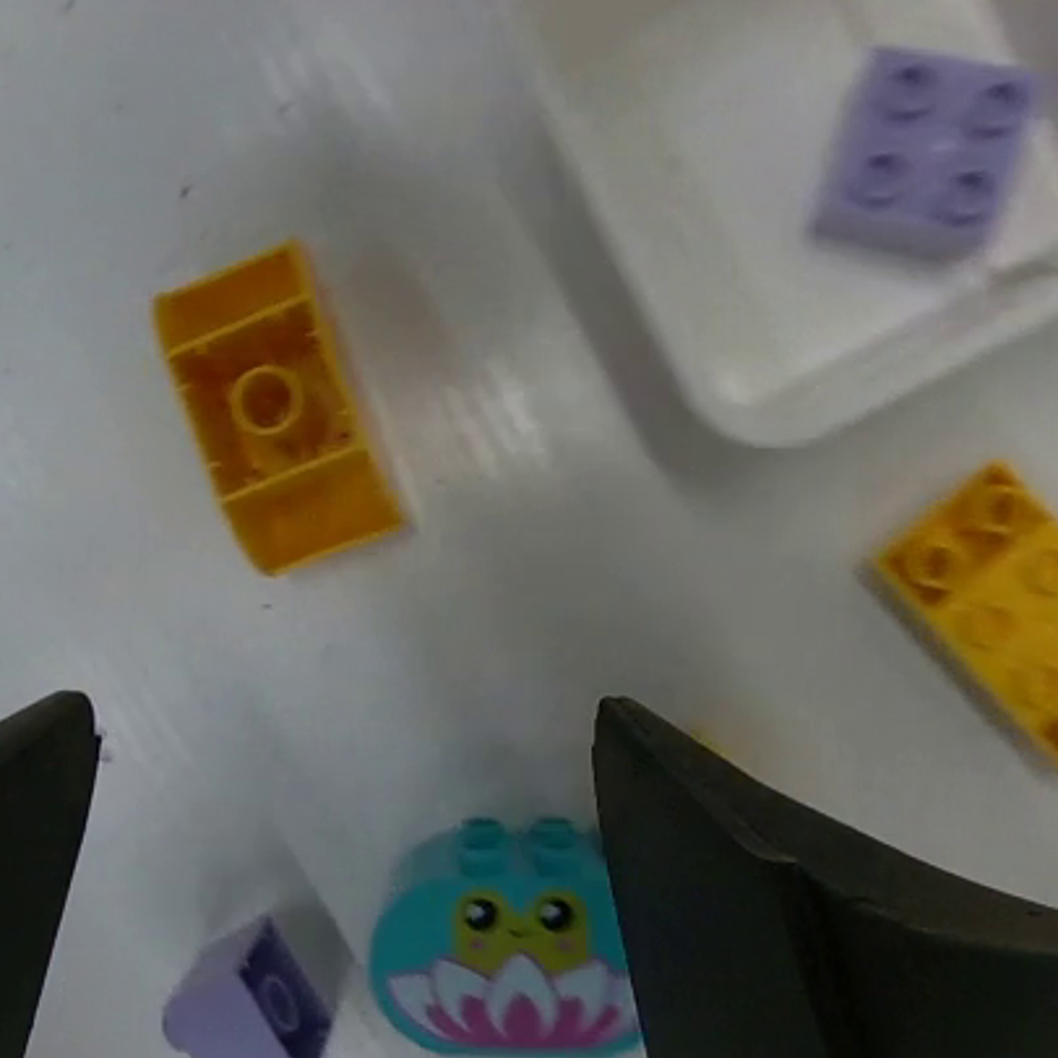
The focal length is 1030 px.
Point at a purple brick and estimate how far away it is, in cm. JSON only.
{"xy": [926, 157], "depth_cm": 19.3}
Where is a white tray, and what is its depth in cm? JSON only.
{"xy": [697, 84], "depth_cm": 21.6}
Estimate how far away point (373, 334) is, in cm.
23.1
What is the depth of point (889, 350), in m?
0.213
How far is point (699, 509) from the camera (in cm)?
22.5
